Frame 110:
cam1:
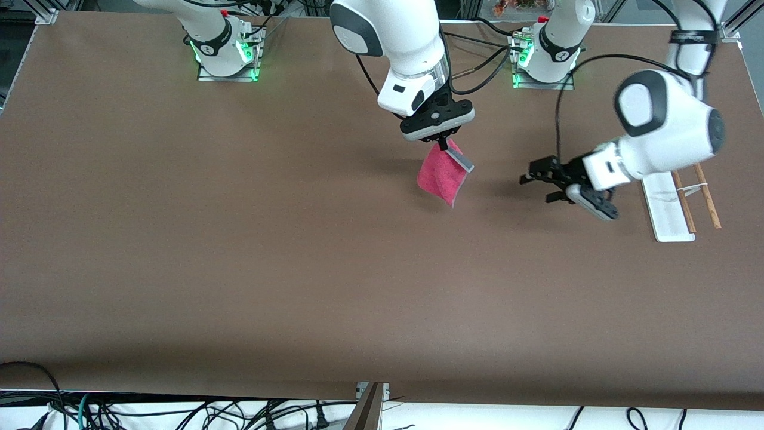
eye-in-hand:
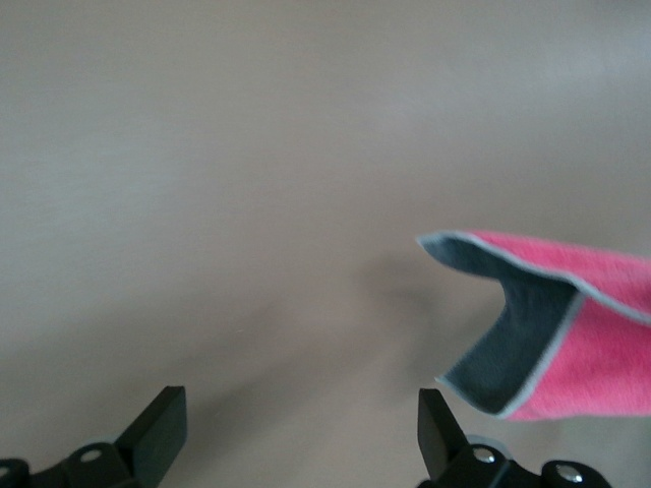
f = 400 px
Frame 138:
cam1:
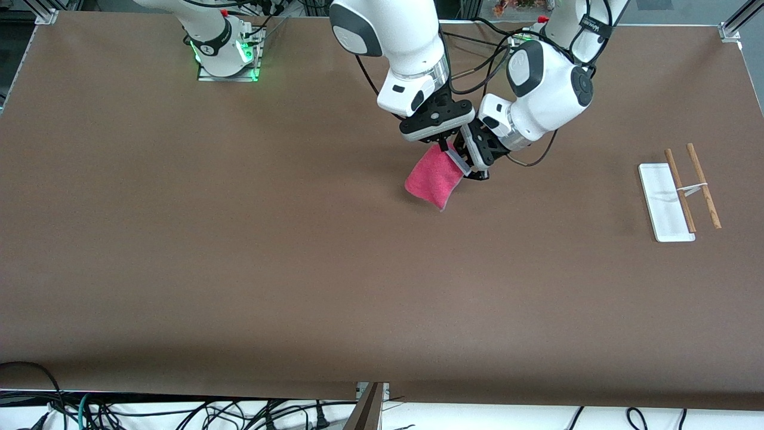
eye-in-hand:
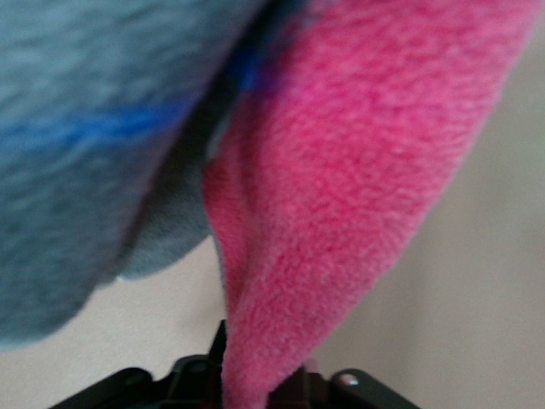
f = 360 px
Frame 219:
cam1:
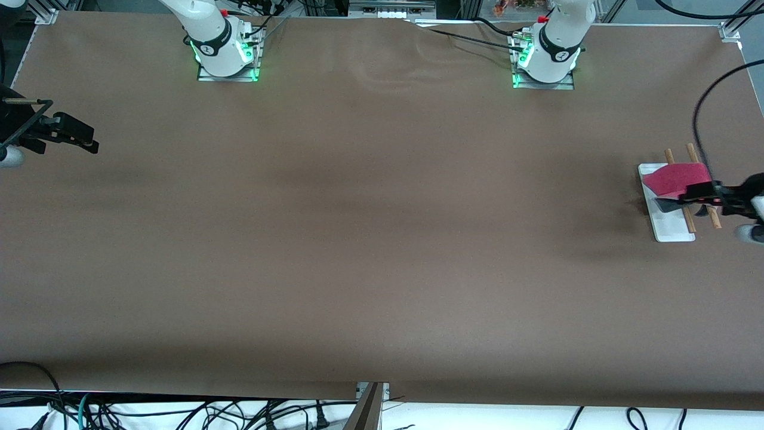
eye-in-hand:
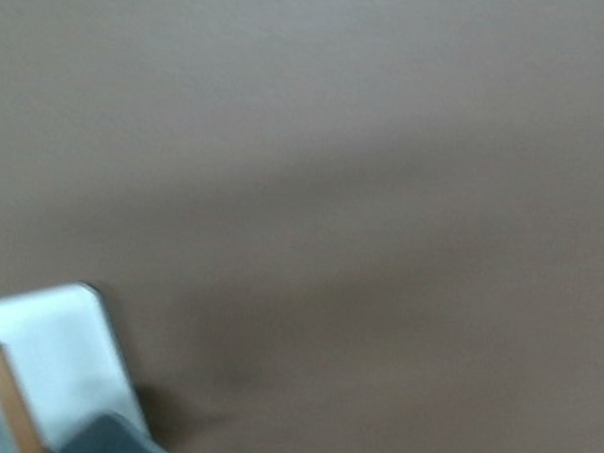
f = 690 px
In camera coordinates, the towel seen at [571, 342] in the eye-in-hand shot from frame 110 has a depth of 12.2 inches.
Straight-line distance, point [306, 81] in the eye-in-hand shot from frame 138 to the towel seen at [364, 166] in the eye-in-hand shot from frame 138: 0.9 inches.
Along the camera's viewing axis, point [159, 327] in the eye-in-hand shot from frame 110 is 12.6 inches out.
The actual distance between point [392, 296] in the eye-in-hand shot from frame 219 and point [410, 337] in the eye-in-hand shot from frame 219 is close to 1.3 inches.
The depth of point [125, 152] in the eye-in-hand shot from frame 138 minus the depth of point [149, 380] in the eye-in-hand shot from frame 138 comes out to -1.4 inches.
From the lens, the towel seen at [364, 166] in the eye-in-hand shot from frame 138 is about 3.0 inches away.
